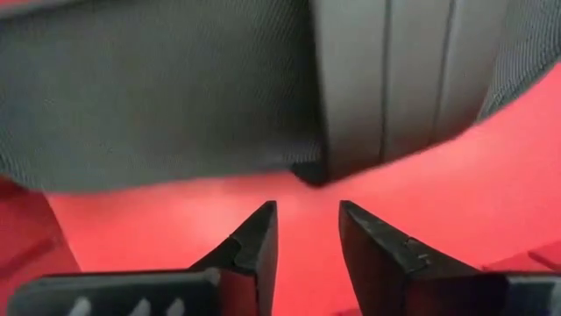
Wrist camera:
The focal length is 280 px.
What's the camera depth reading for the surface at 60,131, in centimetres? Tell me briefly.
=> I'd estimate 10.8cm.
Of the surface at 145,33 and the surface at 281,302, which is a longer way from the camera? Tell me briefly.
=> My answer is the surface at 281,302.
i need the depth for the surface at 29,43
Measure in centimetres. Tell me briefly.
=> Estimated at 10.0cm.
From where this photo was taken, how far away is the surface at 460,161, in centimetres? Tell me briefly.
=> That's 16.1cm.
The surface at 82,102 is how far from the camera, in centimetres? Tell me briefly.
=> Estimated at 10.7cm.
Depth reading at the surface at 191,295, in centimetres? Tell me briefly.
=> Somewhere near 3.6cm.
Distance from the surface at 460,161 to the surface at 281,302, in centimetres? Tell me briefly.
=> Looks like 13.0cm.
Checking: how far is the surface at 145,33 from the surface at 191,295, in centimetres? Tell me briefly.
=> I'd say 10.3cm.
